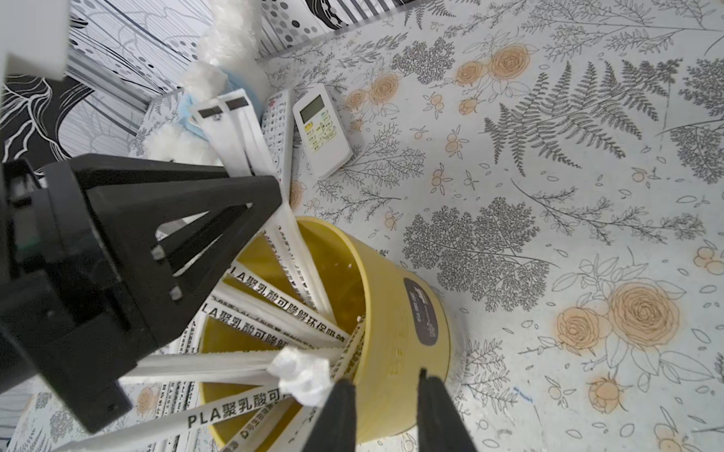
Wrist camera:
camera distance the spot at pixel (x=608, y=325) minus the spot at pixel (x=410, y=344) (centimeters)	4.0
measured depth of the spot at pixel (x=127, y=316) (centimeters)	14.7
camera-nearest of the spot at pixel (x=564, y=393) and the spot at pixel (x=420, y=274)	spot at pixel (x=564, y=393)
the spot at pixel (x=2, y=38) or the spot at pixel (x=420, y=199) in front	spot at pixel (x=2, y=38)
Euclidean the spot at pixel (x=127, y=316)–the spot at pixel (x=564, y=393) (centimeters)	25.8
Euclidean distance the spot at pixel (x=420, y=274) to the spot at pixel (x=420, y=199) (centimeters)	6.8
